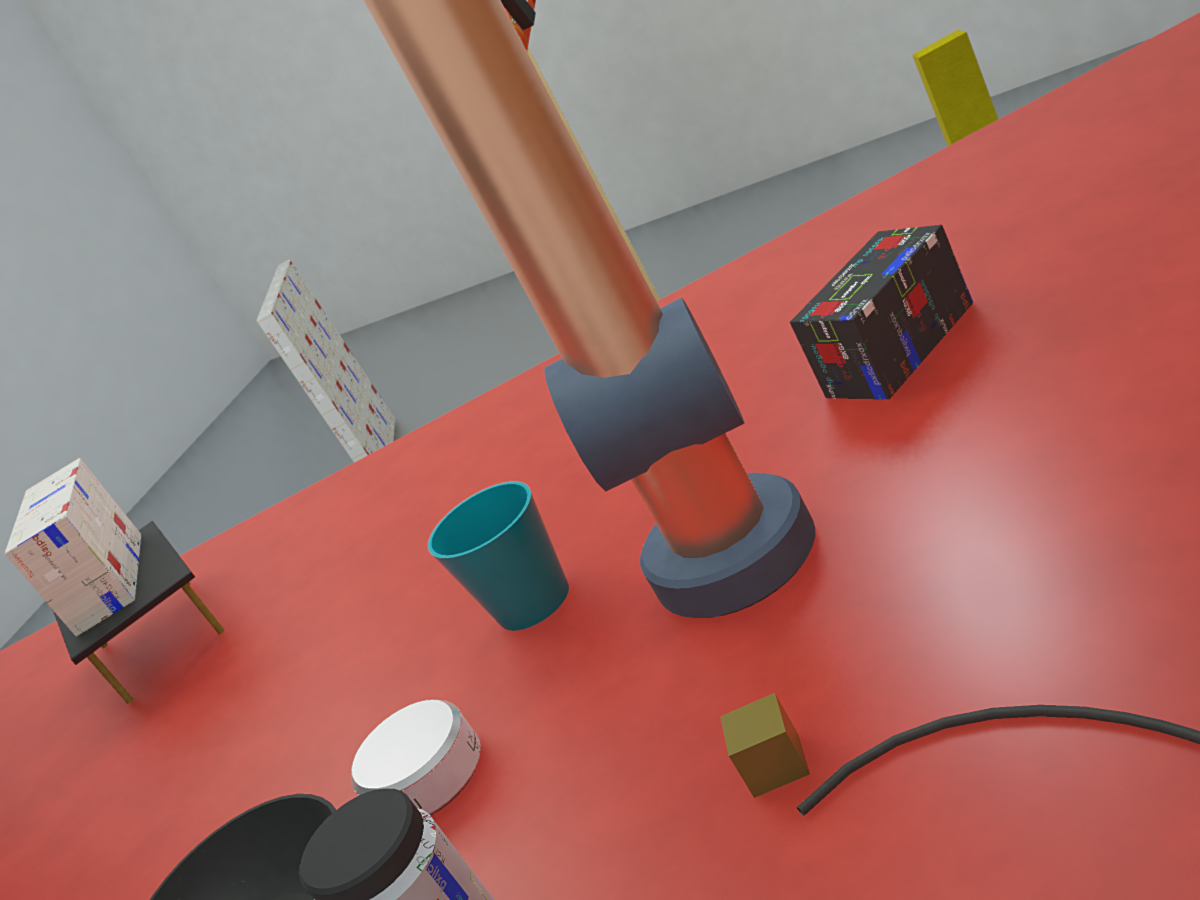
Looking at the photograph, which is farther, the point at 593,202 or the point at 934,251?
the point at 934,251

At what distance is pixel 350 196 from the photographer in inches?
180.14

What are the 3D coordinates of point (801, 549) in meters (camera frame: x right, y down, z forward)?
(0.135, 0.067, 0.855)

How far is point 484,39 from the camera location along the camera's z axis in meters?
0.73

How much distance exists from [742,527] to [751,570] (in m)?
0.03

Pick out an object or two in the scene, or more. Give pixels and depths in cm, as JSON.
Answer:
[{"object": "box", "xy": [883, 313], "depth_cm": 97.5}, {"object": "cube", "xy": [764, 745], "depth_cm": 68.8}]

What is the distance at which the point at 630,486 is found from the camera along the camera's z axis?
1071mm

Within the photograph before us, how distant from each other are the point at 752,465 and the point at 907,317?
0.544 ft

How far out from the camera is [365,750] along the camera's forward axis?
865 millimetres

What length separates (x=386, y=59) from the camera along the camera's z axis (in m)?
4.21

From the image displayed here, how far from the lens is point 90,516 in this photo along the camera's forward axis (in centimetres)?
120.9

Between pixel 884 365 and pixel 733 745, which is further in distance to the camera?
pixel 884 365

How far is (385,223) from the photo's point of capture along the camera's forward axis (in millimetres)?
4599

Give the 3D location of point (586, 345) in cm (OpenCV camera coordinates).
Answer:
(-0.8, -6.5, 79.4)

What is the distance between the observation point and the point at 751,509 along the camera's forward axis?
85.9 cm

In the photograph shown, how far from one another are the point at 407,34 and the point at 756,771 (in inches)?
17.99

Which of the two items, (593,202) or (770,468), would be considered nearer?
(593,202)

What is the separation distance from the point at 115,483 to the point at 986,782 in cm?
417.5
